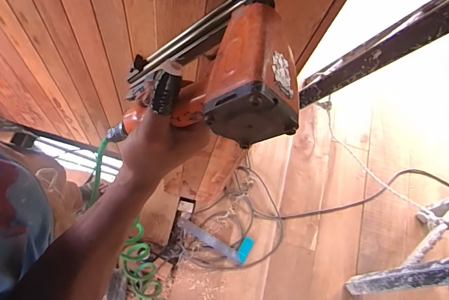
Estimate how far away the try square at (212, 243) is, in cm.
141.5
